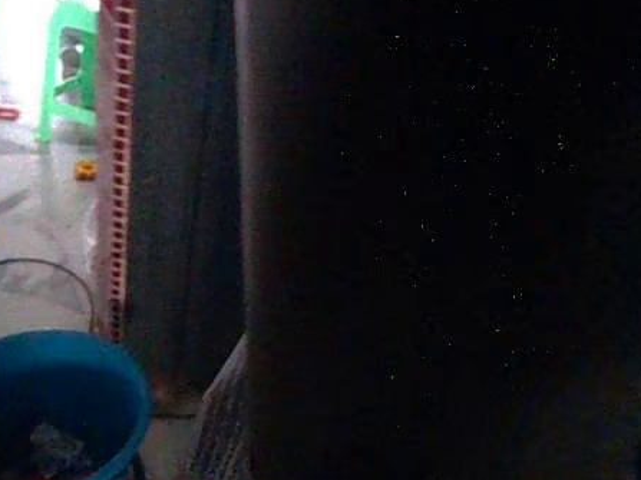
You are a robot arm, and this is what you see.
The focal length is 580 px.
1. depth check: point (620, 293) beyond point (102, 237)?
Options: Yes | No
No
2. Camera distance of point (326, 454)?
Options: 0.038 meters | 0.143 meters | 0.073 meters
0.073 meters
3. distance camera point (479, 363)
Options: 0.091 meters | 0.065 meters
0.065 meters
